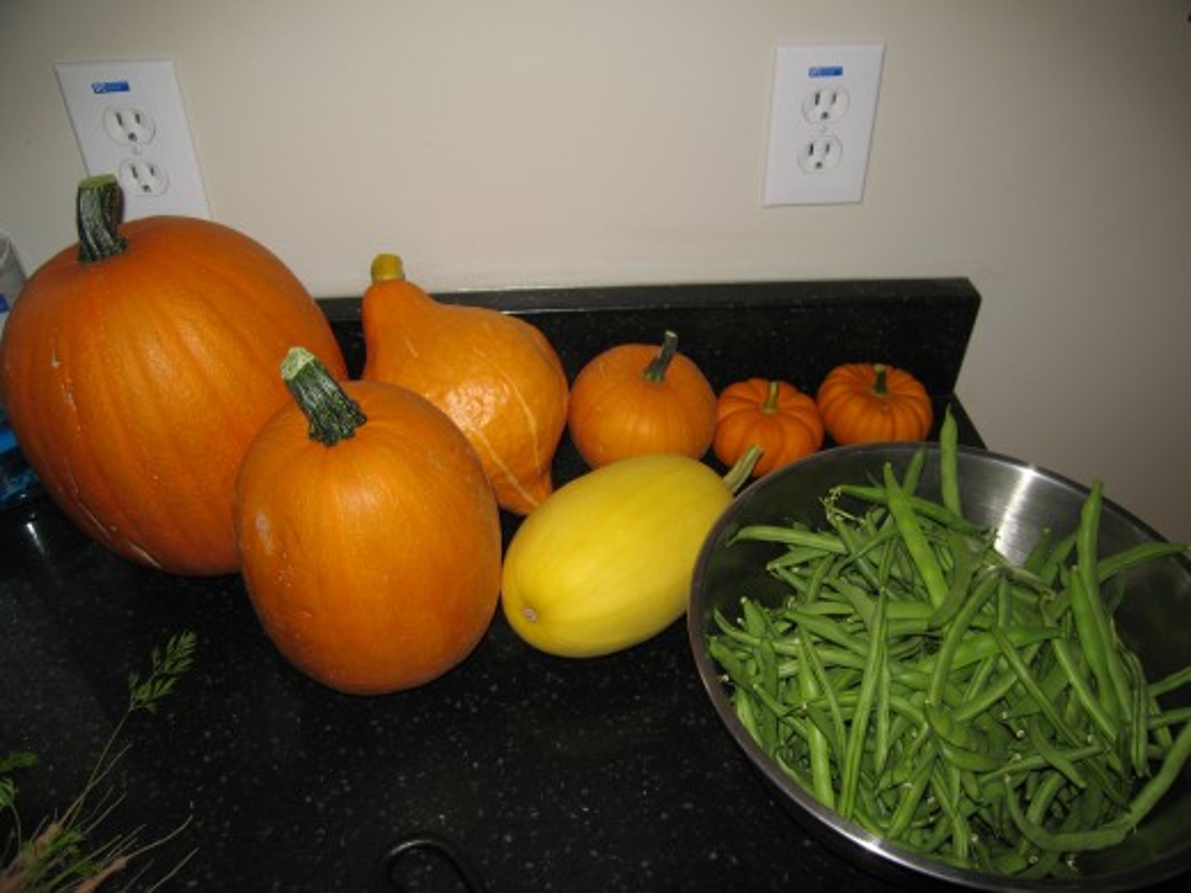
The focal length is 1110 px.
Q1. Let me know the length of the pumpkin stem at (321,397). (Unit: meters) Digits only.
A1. 0.055

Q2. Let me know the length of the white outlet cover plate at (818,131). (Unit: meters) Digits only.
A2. 0.111

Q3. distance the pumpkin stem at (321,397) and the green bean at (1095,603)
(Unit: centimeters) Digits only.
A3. 44.3

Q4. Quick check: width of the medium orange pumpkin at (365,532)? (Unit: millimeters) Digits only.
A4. 140

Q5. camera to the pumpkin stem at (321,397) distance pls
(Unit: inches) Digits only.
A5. 23.2

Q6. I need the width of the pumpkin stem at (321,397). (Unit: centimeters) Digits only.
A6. 2.4

